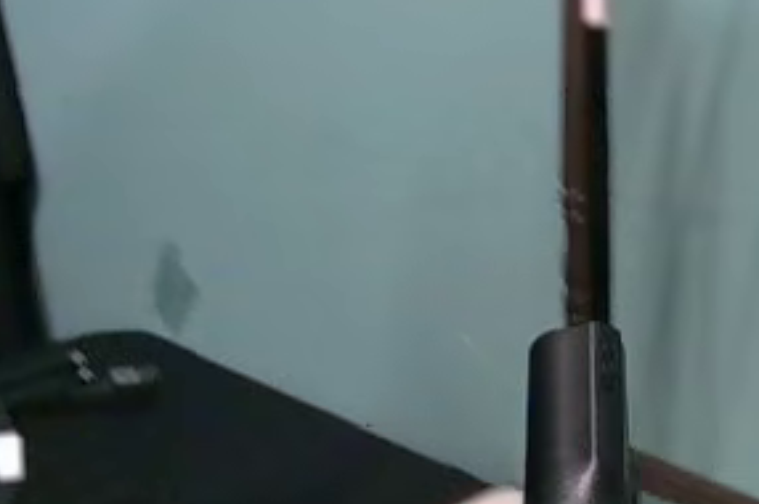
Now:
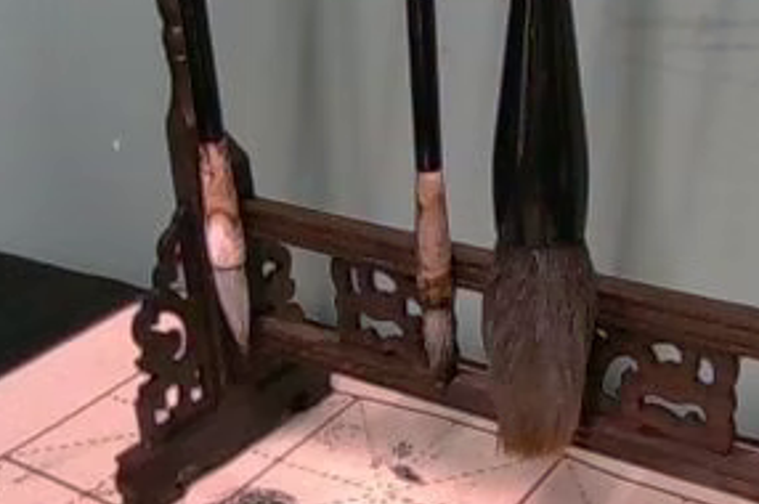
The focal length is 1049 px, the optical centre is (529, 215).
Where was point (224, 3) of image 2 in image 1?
hidden
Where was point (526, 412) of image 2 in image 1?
out of view
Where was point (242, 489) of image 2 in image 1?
out of view
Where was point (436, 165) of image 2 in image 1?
out of view
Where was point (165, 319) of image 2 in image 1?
out of view
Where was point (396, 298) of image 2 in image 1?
out of view
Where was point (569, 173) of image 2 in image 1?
out of view
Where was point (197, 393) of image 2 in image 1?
out of view
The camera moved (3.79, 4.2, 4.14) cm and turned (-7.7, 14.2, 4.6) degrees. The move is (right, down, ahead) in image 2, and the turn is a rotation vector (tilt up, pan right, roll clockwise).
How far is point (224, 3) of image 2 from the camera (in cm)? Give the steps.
In image 1: hidden, so can't triangulate
Depth ≈ 47.5 cm
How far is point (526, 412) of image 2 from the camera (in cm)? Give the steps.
In image 1: out of view, so can't triangulate
Depth ≈ 29.4 cm
